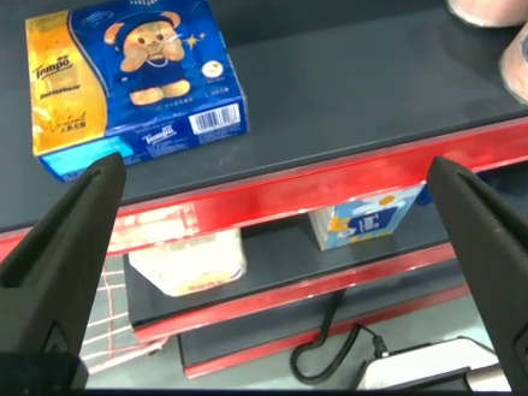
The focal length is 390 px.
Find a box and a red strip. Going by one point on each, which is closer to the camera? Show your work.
Box: at (136, 93), depth ≈ 29.6 cm
Red strip: at (276, 347), depth ≈ 106.8 cm
Comparison: 29.6 < 106.8
Closer: box
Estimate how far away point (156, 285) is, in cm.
64.1
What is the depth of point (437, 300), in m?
1.101
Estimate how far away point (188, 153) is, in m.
0.327
